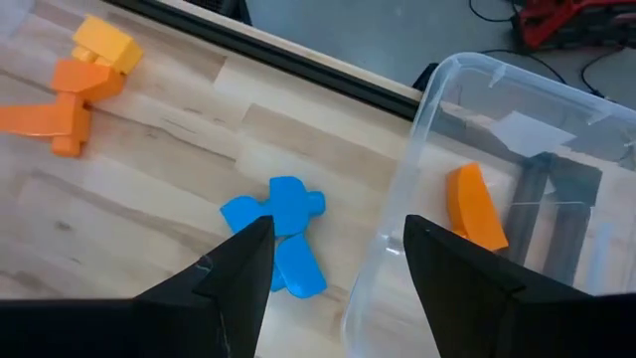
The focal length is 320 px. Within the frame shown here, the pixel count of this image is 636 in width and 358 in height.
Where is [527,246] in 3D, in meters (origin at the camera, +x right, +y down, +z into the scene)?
(0.236, 0.078, 0.359)

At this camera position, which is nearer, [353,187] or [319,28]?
[353,187]

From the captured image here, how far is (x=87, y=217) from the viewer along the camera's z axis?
37.4 centimetres

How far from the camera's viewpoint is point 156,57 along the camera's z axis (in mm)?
412

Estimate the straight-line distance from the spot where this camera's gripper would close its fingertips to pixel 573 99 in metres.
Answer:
0.255

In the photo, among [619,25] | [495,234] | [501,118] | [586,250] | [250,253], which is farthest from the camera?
[619,25]

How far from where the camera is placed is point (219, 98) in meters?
0.403

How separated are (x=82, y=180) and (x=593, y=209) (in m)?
0.600

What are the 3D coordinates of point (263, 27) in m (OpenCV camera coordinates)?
(-0.221, -0.628, 1.357)

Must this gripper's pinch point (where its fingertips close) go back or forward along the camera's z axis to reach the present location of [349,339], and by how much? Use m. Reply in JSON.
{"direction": "forward", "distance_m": 0.112}

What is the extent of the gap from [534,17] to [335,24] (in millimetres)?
760

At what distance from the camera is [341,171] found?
38.9 cm

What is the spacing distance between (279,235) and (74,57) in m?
0.326

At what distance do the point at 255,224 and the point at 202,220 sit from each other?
304 millimetres

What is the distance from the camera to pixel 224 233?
1.227 ft

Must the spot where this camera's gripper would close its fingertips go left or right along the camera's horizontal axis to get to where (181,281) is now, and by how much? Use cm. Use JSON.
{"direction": "left", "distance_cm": 3.7}

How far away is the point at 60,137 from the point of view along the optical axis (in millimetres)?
363

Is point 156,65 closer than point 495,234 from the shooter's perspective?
No

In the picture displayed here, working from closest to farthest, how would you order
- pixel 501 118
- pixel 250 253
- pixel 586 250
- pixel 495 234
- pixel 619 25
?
1. pixel 250 253
2. pixel 501 118
3. pixel 495 234
4. pixel 586 250
5. pixel 619 25

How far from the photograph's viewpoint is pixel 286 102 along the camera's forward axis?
15.89 inches

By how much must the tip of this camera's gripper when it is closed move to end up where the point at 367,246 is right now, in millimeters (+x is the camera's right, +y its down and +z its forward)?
(48, 61, 265)

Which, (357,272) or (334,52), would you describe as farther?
(334,52)

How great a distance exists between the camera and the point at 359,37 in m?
1.352

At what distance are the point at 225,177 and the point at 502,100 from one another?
0.298m

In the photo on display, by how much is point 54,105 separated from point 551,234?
1.952 ft

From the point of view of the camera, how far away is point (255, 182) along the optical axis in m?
0.385

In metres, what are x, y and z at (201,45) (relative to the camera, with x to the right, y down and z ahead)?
(-0.149, -0.170, 0.416)
